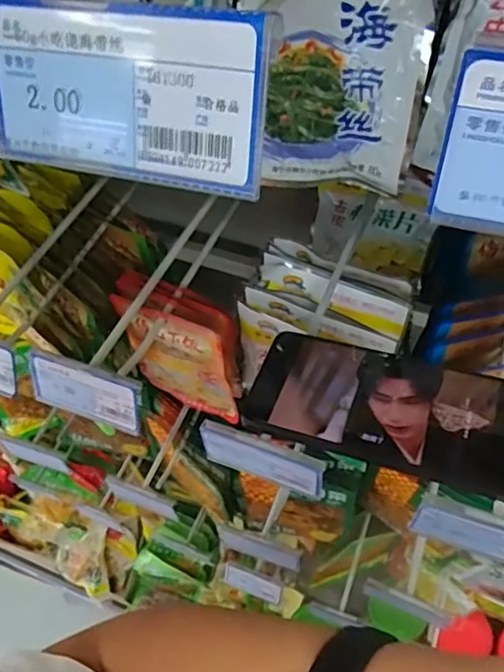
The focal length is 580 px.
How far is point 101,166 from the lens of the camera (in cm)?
16.2

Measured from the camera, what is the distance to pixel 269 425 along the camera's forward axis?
0.355 meters

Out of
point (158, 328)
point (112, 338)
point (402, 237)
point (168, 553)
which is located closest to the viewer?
point (112, 338)

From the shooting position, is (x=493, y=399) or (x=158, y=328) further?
(x=158, y=328)

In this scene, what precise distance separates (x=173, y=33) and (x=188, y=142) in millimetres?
24

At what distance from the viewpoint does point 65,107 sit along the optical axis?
0.156 metres

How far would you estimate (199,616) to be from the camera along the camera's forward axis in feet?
0.899

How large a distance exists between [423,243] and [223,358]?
25.2 centimetres

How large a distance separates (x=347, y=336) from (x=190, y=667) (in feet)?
0.836

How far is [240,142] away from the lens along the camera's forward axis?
0.141 meters

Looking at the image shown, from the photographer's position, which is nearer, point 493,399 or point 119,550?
point 493,399

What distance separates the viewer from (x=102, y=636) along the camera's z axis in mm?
278

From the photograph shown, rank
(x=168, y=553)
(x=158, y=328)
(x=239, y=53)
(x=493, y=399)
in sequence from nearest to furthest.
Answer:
(x=239, y=53) < (x=493, y=399) < (x=158, y=328) < (x=168, y=553)

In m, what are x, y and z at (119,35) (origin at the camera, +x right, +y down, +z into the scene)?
(-0.032, -0.074, 0.143)

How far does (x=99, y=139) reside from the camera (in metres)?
0.157

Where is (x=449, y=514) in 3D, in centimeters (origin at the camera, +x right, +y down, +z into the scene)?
(10.6, 9.6, 30.9)

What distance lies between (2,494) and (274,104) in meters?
1.068

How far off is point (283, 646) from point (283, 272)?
28.4cm

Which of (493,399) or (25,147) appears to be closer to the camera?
(25,147)

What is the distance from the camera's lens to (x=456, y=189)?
0.429 feet

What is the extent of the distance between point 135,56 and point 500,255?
473 mm

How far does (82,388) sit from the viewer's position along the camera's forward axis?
1.256 feet

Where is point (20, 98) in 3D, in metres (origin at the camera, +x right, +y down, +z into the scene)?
(-0.063, -0.065, 0.159)
